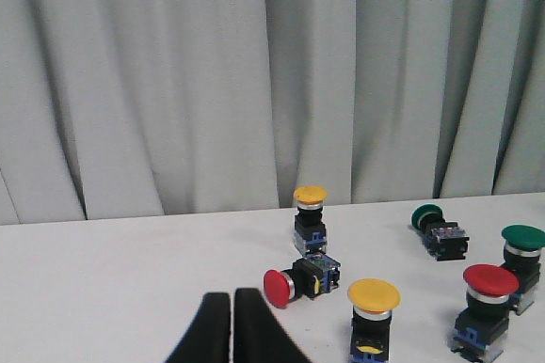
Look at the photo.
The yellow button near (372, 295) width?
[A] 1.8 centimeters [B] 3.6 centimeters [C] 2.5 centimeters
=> [B] 3.6 centimeters
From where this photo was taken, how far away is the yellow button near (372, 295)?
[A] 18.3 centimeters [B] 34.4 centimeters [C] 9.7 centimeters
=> [B] 34.4 centimeters
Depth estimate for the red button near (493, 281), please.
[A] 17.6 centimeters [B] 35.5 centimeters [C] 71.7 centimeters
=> [B] 35.5 centimeters
